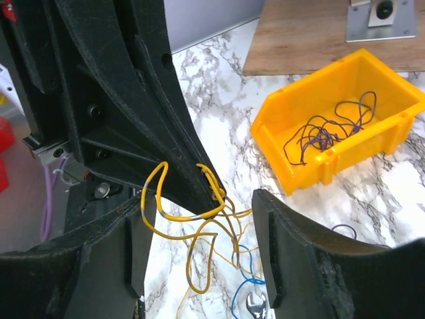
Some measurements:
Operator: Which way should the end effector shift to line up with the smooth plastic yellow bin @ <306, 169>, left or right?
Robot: Right, I think.
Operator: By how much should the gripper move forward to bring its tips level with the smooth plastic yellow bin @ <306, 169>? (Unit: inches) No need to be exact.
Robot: Estimated 4 in.
